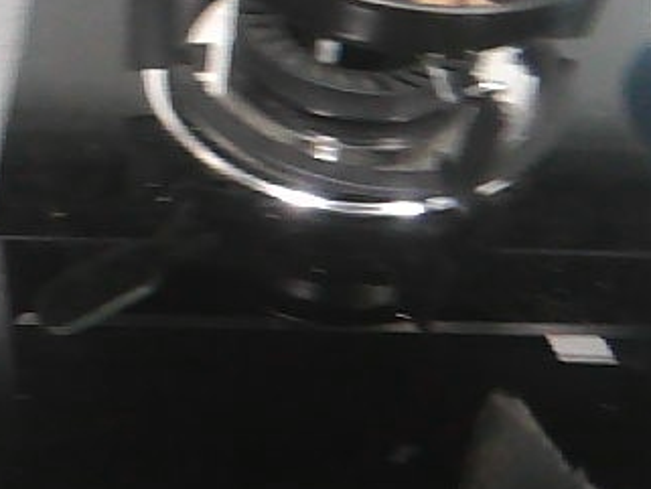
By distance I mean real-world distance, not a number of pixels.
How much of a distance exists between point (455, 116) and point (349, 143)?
4.2cm

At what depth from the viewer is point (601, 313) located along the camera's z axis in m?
0.371

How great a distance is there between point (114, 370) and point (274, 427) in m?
0.056

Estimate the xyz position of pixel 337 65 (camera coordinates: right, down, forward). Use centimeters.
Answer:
(0.5, -7.1, 39.8)

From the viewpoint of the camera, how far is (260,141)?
0.387 metres

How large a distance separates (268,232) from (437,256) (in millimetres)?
64

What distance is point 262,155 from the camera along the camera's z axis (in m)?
0.383

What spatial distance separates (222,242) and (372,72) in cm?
9.4

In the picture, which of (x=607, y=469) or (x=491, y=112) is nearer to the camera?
(x=607, y=469)

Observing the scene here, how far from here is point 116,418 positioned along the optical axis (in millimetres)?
309

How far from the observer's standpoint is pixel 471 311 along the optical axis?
0.363 metres

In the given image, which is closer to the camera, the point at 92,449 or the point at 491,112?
the point at 92,449

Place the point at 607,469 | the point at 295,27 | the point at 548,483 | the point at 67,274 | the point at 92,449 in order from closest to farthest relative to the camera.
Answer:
the point at 548,483 → the point at 92,449 → the point at 607,469 → the point at 67,274 → the point at 295,27

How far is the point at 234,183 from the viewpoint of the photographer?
39.0 cm

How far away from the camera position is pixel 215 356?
0.332m

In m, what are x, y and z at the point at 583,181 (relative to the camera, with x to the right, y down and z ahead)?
(0.105, -0.025, 0.421)

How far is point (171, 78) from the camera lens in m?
0.406

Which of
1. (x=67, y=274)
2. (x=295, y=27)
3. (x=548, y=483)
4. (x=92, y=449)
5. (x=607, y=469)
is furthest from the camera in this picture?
(x=295, y=27)

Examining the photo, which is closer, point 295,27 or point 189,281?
point 189,281

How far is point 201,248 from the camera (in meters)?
0.365

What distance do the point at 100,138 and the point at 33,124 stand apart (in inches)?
1.12

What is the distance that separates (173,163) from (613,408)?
18.7 centimetres

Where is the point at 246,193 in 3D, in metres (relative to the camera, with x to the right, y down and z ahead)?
(-0.031, -0.020, 0.388)
